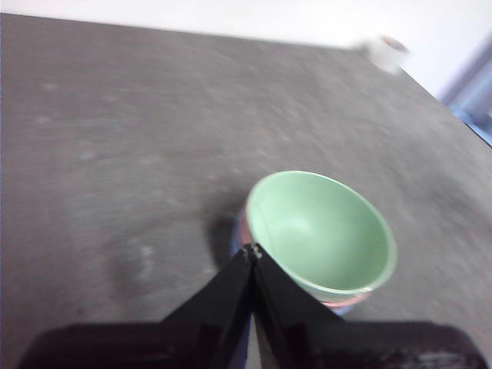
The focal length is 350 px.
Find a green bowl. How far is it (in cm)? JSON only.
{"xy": [318, 228], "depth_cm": 42.3}
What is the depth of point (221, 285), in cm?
9.6
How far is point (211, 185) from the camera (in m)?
0.490
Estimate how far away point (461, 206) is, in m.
0.666
